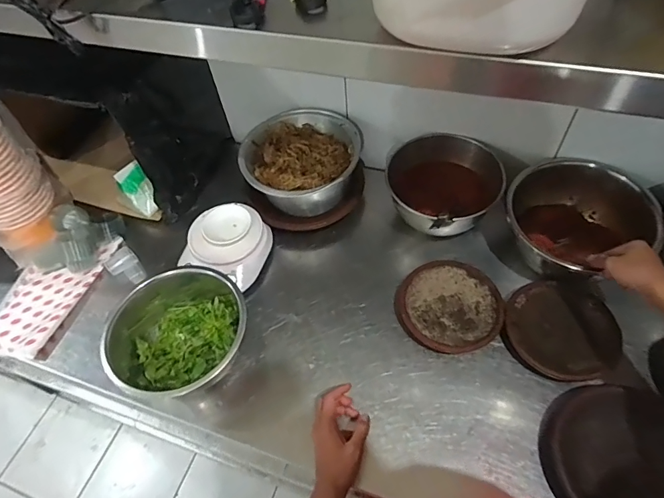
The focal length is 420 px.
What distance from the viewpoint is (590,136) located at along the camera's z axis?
91.2 centimetres

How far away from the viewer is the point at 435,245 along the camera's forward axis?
0.84 metres

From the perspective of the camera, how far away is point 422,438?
2.023 ft

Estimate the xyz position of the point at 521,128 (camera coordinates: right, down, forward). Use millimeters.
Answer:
(341, -217, 762)

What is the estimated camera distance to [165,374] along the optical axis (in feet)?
2.23

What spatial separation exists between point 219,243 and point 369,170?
36.3 cm

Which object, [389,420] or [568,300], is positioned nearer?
[389,420]

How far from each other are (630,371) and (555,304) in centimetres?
14.1

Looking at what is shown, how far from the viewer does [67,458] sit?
4.915ft

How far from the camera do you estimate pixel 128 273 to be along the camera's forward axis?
79.4 centimetres

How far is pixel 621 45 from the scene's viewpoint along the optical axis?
0.54 m

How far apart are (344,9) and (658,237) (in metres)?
0.62

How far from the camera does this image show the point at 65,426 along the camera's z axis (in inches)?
60.85

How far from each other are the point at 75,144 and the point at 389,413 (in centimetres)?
96.8

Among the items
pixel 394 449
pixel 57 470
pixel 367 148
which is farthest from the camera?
pixel 57 470

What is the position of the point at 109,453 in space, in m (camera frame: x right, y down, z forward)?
(-0.782, 0.719, 1.489)

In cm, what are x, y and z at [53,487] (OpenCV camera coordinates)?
(-95.8, 82.2, 145.9)

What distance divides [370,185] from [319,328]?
35.3 cm

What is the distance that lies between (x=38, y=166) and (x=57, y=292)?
238 mm

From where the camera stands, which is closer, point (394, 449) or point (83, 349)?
point (394, 449)

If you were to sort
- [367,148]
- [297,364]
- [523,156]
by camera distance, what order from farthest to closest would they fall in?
[367,148] > [523,156] > [297,364]

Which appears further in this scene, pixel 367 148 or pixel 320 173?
pixel 367 148

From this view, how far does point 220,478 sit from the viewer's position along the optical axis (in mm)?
1383
